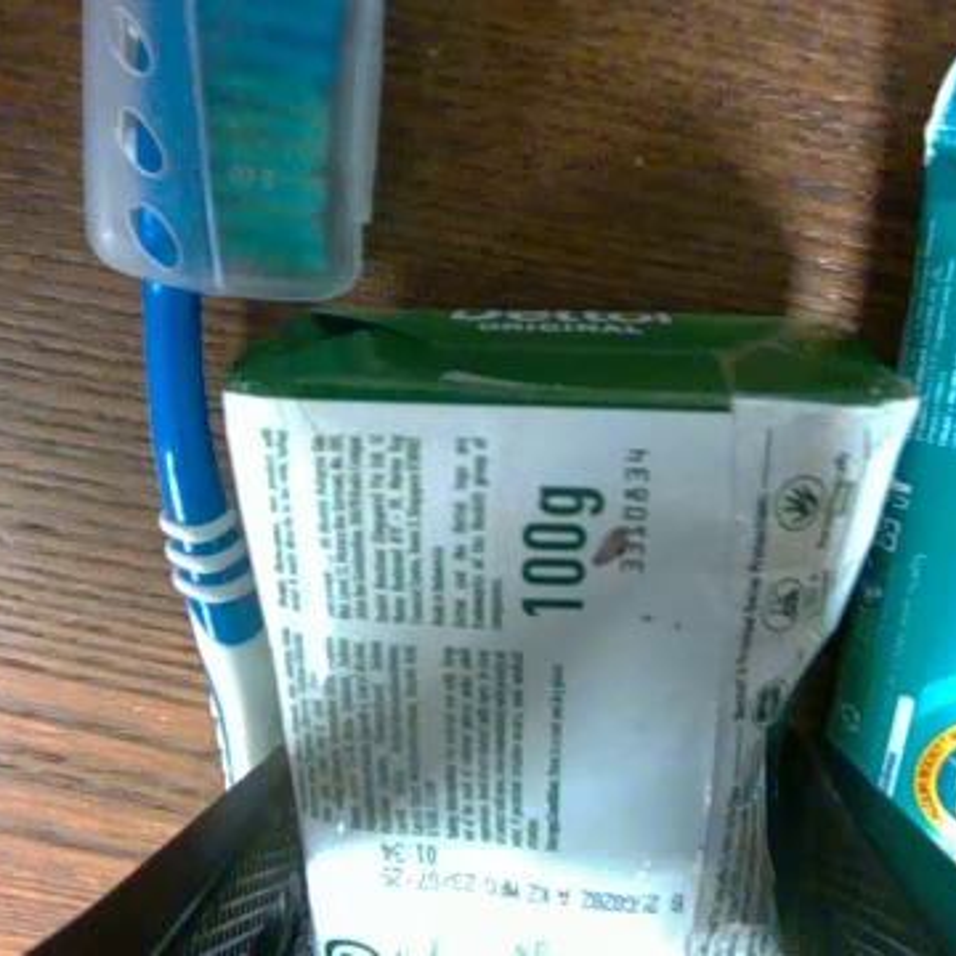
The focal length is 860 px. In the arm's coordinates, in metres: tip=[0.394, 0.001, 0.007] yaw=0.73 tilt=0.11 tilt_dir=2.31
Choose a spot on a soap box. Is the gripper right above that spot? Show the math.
Soap box: pixel (561, 492)
Going straight down, the gripper lands at: (514, 791)
Offset right in the image ≈ 0.003 m
Offset up in the image ≈ 0.041 m
Image right, in the arm's axes = (cos(yaw), sin(yaw)) = (cos(0.73), sin(0.73)) = (0.745, 0.667)
Image up, in the arm's axes = (-sin(yaw), cos(yaw)) = (-0.667, 0.745)
Move = offset right × image right + offset up × image up = 0.003 × (0.745, 0.667) + 0.041 × (-0.667, 0.745) = (-0.025, 0.033) m
New position = tip + move = (0.394, 0.001) + (-0.025, 0.033) = (0.369, 0.034) m
Length of the move = √((-0.025)² + 0.033²) = 0.041 m
Lined up (within 0.02 m)? 0.041 ≥ 0.02, so no
